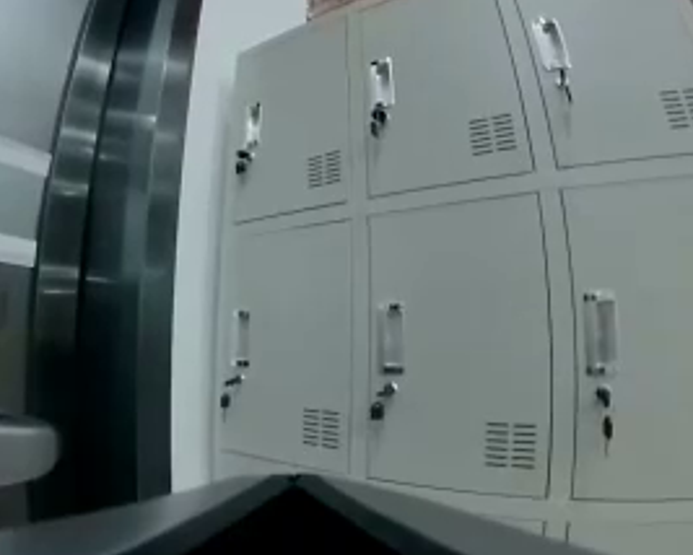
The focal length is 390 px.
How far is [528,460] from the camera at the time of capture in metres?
0.474

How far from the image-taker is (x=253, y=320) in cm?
69.7

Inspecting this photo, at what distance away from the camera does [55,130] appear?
0.648m

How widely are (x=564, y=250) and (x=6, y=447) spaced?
1.927 ft

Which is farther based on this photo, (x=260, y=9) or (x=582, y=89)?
(x=260, y=9)

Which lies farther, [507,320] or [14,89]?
[14,89]

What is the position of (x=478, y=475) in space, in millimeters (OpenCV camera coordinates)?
(186, 271, 497)

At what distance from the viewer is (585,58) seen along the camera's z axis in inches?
20.18

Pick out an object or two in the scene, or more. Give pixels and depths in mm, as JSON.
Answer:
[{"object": "lockers", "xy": [484, 273], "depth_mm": 542}]

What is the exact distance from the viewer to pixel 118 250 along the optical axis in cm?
63.1

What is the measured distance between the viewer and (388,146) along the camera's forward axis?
63.4 cm

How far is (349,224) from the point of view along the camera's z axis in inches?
25.38

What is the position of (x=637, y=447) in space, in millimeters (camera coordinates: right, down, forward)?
(371, 210, 418)

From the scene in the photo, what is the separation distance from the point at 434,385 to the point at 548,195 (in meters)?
0.310

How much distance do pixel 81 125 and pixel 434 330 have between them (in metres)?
0.807

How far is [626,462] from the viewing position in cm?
41.9

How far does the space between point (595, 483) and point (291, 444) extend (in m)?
0.457
